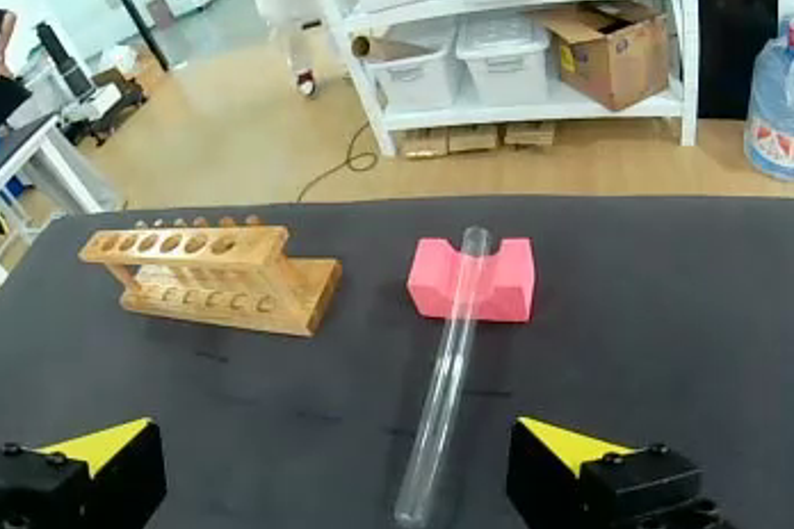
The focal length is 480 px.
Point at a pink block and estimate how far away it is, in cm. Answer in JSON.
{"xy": [434, 281], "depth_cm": 31.9}
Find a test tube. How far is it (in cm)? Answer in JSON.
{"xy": [443, 388], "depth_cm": 28.1}
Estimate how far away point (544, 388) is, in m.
0.27
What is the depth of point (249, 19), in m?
3.79
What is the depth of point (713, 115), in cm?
132.7
